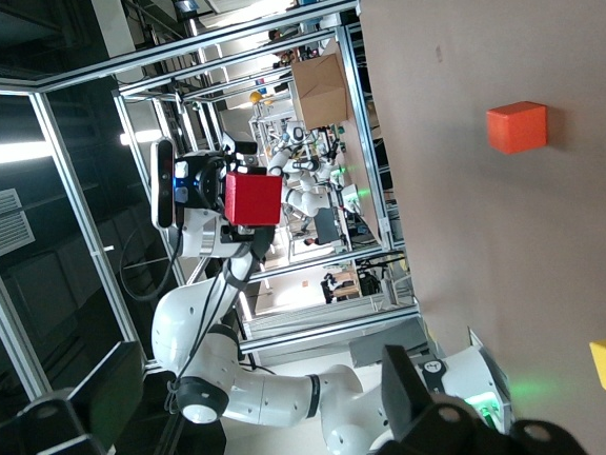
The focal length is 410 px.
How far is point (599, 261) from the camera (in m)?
0.45
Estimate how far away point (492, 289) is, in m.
0.78
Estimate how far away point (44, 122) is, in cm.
140.0
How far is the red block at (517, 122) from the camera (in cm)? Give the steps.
Physical size: about 6.1 cm
Edges: (517, 103), (517, 152)
Apparent size = 152 - 103 = 49 px
Depth = focal length * physical size / apparent size = 410 * 6.1 / 49 = 51.0 cm
